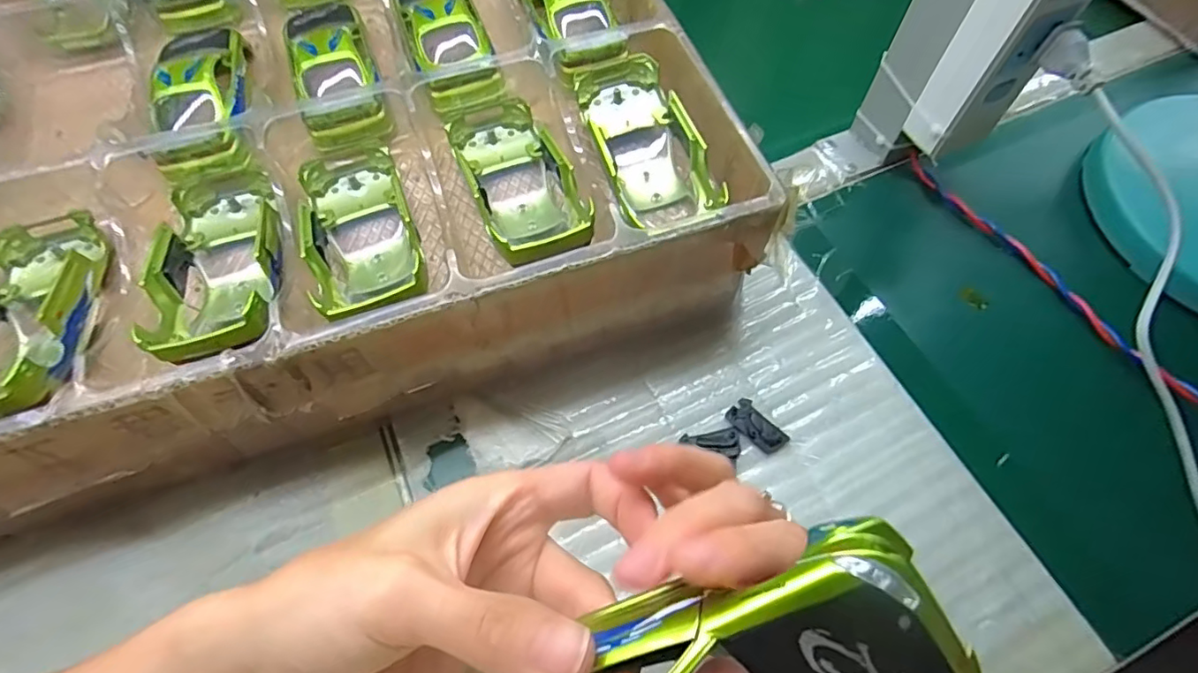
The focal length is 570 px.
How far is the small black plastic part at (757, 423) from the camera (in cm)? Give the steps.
Endpoints: (733, 406), (779, 450)
Physical size ≈ 3.6 cm
Size in the image = √((779 − 733)² + (450 − 406)²) = 64 px
Distance = focal length × physical size ÷ size in the image = 570 × 3.6 ÷ 64 = 32.1 cm
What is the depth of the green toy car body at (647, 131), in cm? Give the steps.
Endpoints: (613, 58), (681, 224)
Physical size ≈ 10.6 cm
Size in the image = √((681 − 613)² + (224 − 58)²) = 179 px
Distance = focal length × physical size ÷ size in the image = 570 × 10.6 ÷ 179 = 33.8 cm
